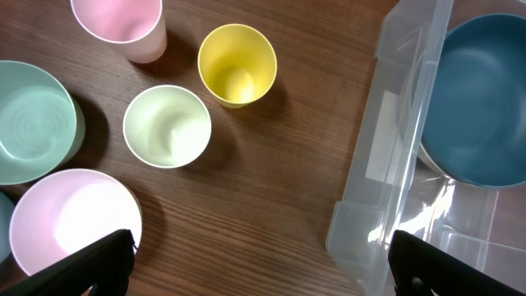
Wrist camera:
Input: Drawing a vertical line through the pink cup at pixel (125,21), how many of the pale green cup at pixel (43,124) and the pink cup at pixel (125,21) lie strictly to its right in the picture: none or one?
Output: none
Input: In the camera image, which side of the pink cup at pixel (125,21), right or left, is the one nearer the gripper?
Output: right
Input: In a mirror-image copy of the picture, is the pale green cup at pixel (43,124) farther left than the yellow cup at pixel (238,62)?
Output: no
